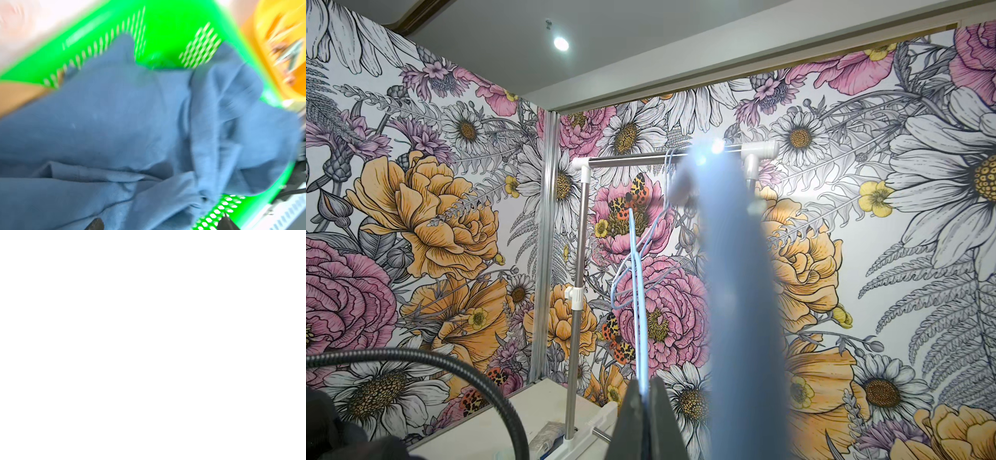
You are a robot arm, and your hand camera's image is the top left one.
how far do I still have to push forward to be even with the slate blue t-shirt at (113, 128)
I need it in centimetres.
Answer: Roughly 6.6 cm.
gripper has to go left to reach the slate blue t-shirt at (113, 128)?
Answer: Yes.
